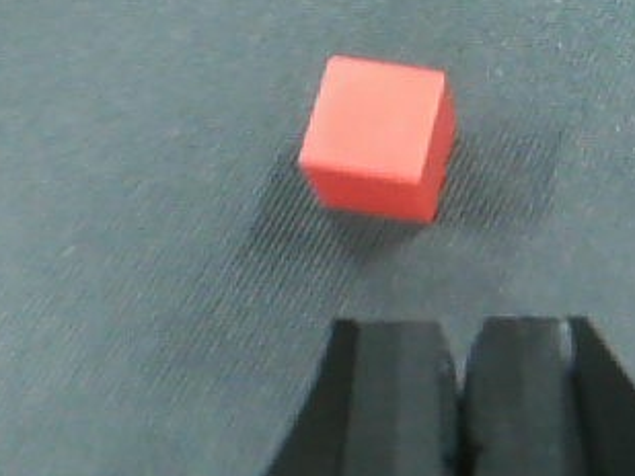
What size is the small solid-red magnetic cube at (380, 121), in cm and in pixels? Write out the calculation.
True size ≈ 4.5 cm
Edge pixels: (364, 211), (392, 64)
Size in the image = sqrt((392 - 364)^2 + (211 - 64)^2) = 150 px
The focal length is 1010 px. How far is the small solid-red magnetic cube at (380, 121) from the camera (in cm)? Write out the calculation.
Depth = focal length * true size / size in the image = 1010 * 4.5 / 150 = 30.3 cm
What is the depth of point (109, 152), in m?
0.328
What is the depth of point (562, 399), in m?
0.097
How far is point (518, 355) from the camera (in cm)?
10.4
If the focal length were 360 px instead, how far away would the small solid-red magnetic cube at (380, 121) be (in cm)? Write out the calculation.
Depth = focal length * true size / size in the image = 360 * 4.5 / 150 = 10.8 cm
